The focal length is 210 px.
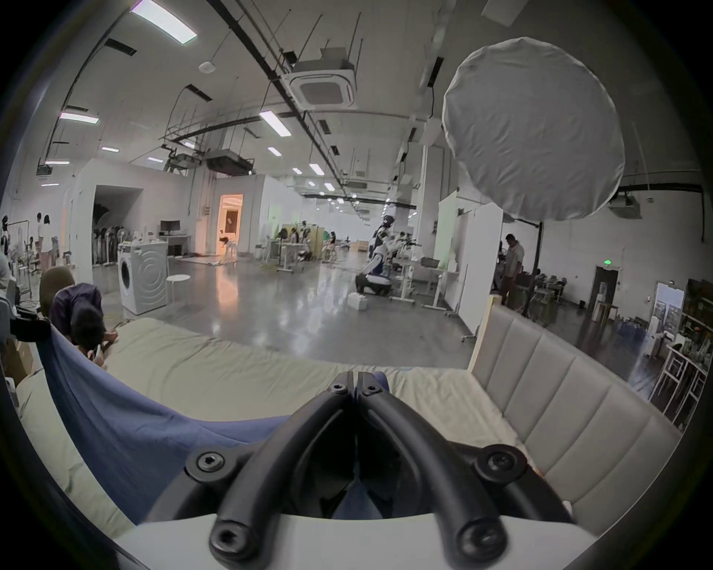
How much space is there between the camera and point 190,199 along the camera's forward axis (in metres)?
5.421

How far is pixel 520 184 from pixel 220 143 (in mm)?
7981

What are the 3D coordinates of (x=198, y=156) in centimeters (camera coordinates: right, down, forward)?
(-533.2, -433.3, 485.6)

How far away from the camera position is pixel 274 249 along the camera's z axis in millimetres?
6480

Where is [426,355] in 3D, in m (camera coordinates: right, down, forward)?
(0.694, 0.701, 1.955)

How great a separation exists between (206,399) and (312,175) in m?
7.884

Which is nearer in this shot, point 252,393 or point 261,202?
point 252,393

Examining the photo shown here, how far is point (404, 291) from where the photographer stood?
397.1 cm

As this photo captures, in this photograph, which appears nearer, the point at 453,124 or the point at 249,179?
the point at 453,124

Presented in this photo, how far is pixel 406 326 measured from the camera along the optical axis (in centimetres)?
270.2

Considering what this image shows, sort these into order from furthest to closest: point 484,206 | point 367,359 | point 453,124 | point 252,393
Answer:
point 484,206 > point 367,359 > point 453,124 > point 252,393

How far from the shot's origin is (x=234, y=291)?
3.232 metres

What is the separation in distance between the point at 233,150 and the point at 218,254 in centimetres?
368.6

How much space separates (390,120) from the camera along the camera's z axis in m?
4.863

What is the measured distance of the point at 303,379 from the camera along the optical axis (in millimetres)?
758

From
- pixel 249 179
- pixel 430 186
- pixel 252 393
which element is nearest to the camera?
pixel 252 393

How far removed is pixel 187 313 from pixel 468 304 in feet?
12.596

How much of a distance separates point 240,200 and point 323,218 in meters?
3.112

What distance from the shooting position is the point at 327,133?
5.765 m

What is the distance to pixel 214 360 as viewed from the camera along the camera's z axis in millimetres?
737

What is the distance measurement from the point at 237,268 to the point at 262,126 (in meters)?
4.481

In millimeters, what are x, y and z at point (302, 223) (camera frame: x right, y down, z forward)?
(-1823, -2086, 6779)

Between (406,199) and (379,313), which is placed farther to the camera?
(406,199)
